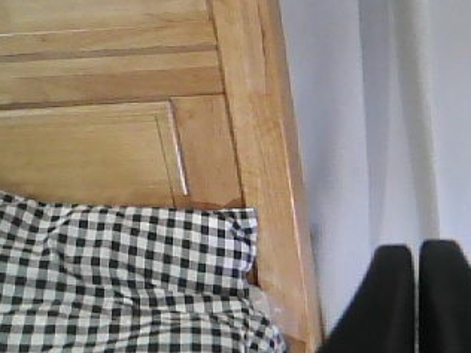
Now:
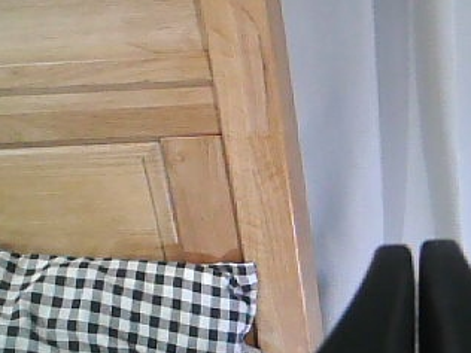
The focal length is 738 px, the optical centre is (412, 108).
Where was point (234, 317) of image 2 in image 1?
[237, 256]
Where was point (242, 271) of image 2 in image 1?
[243, 216]
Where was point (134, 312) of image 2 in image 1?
[149, 250]
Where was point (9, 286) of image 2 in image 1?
[38, 230]
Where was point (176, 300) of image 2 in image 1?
[186, 240]
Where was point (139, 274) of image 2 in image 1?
[152, 219]
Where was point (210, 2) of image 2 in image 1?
out of view
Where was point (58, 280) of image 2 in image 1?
[81, 224]
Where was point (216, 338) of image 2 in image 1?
[222, 273]
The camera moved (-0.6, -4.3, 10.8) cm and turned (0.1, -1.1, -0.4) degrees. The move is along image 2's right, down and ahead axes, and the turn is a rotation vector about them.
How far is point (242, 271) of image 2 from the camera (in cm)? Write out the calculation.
Same point in image 1: (243, 216)
Lens distortion: small
Without the rotation = (243, 216) rotated by (-0.1, 1.1, 0.4) degrees = (257, 216)
Shift in y = 216 - 271 = -55 px
Pixels from centre = 216 - 108 = 108 px
Depth = (focal length · move down - pixels from centre · move ahead) / shift = (738 · (-4.3) - 108 · 10.8) / (-55) = (-3173.4 - 1166.4) / (-55) = -4339.8 / (-55) = 78.9 cm
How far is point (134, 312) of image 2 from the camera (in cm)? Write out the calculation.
Same point in image 1: (149, 250)
Lens distortion: small
Without the rotation = (149, 250) rotated by (-0.1, 1.1, 0.4) degrees = (164, 249)
Shift in y = 249 - 312 = -63 px
Pixels from centre = 249 - 108 = 141 px
Depth = (focal length · move down - pixels from centre · move ahead) / shift = (738 · (-4.3) - 141 · 10.8) / (-63) = (-3173.4 - 1522.8) / (-63) = -4696.2 / (-63) = 74.5 cm
